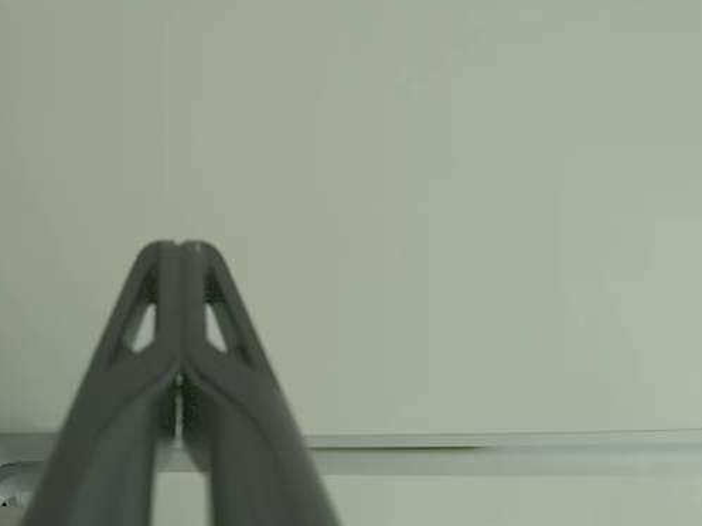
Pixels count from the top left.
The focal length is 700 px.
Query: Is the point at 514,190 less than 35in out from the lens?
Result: yes
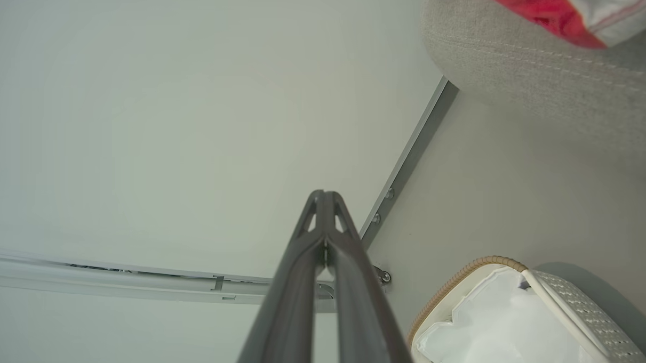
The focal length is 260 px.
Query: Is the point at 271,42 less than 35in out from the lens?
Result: yes
